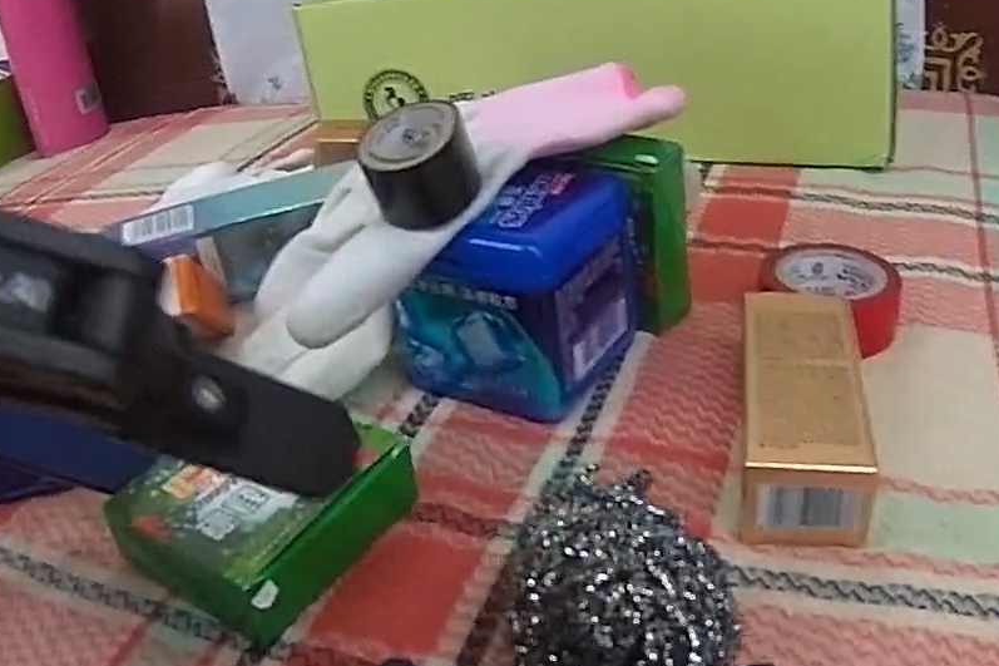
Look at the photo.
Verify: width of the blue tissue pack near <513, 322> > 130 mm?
No
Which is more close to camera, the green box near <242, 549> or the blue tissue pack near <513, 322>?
That would be the green box.
